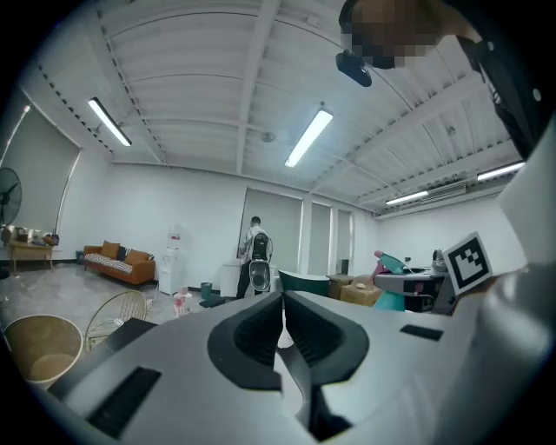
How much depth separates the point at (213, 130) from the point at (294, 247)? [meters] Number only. 1.54
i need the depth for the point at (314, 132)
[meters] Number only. 1.40
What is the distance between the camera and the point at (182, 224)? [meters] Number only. 2.43
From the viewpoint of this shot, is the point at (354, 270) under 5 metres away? Yes.
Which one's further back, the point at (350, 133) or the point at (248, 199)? point at (248, 199)
